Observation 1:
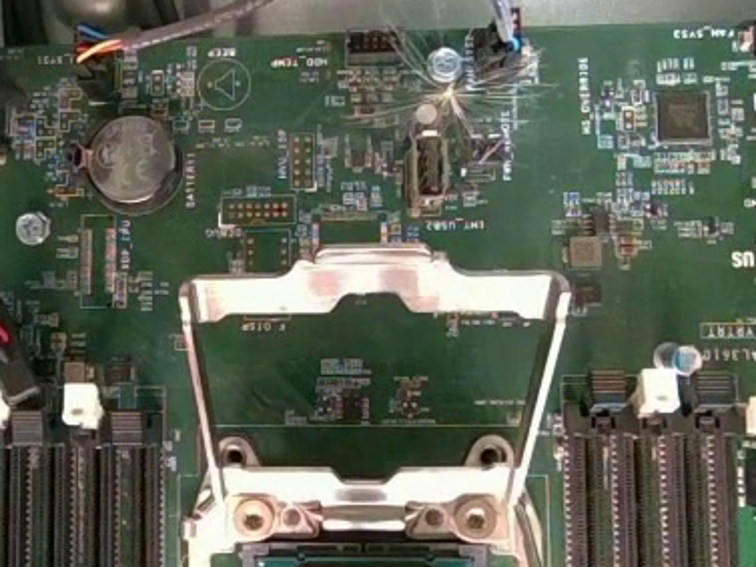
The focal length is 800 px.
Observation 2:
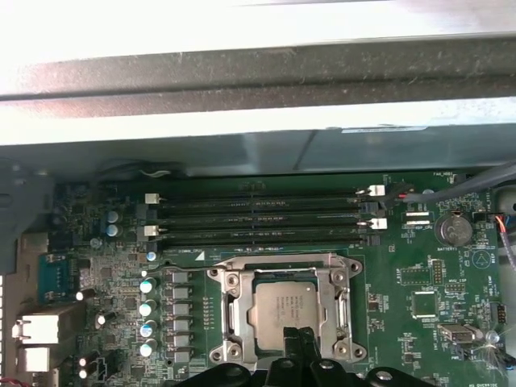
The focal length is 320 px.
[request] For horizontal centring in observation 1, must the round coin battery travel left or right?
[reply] Right.
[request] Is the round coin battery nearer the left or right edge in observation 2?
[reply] Right.
